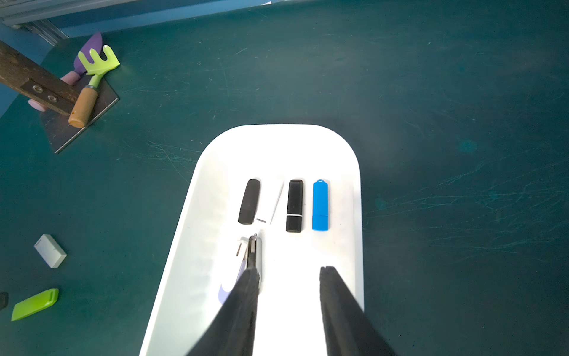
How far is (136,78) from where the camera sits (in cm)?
42.0

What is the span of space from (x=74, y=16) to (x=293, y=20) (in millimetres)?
582

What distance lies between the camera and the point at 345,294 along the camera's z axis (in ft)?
0.243

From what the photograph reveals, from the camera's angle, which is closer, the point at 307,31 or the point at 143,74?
the point at 307,31

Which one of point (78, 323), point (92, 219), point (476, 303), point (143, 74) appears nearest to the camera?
point (476, 303)

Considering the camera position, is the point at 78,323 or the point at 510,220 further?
the point at 78,323

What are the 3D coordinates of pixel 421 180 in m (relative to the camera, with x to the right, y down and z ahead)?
(0.159, 0.010, 0.229)

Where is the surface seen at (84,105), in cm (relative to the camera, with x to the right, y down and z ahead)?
(-37.4, -11.4, 37.3)

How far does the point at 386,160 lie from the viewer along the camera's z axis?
0.246 metres

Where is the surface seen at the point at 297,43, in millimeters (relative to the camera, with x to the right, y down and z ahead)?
(25, -218, 366)

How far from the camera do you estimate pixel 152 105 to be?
0.374 meters

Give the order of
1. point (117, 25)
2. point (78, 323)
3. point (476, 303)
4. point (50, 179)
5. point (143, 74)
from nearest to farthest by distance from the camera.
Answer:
point (476, 303) → point (78, 323) → point (50, 179) → point (143, 74) → point (117, 25)

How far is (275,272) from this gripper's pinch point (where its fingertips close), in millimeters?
135

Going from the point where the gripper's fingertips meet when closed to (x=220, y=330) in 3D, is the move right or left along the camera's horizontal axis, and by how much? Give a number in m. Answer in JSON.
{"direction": "left", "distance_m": 0.020}

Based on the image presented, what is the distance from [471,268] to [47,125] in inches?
28.20

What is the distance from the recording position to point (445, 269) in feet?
0.630

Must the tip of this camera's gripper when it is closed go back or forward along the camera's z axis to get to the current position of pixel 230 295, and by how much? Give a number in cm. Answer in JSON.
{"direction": "back", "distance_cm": 2.1}

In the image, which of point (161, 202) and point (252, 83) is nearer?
point (161, 202)

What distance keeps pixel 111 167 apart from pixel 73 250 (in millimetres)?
120

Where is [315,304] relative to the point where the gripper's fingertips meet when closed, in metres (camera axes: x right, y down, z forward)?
(0.032, 0.075, 0.106)

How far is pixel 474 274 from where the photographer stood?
18.6cm

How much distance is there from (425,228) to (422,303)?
0.218 feet

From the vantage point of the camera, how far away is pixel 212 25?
1.472ft

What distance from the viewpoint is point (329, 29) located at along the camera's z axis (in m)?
0.365

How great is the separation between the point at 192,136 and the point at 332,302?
0.315 metres

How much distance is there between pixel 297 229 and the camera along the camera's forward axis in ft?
0.739

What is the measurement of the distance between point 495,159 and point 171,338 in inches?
14.40
